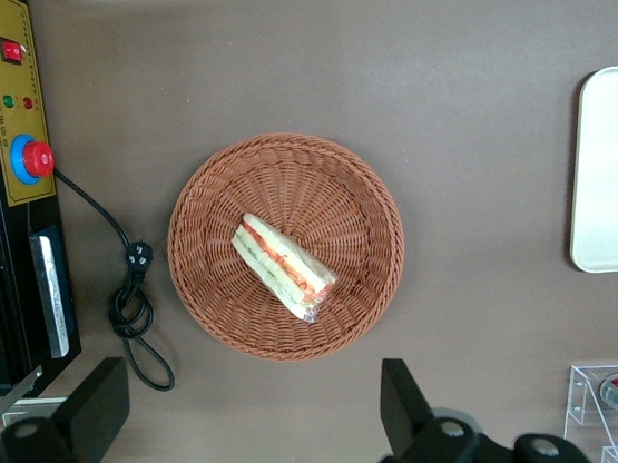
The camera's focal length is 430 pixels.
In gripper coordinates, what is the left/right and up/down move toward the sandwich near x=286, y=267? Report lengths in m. right: 0.010, down: 0.049
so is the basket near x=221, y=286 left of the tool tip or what yes
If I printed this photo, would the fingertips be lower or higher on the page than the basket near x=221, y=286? lower
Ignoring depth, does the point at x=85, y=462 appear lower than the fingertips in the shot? yes
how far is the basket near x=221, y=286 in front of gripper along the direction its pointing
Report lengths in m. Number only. 0.414
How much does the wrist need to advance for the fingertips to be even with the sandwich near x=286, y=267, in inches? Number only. 12.8
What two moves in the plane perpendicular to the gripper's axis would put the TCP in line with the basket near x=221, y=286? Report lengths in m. left: 0.080, down: 0.099
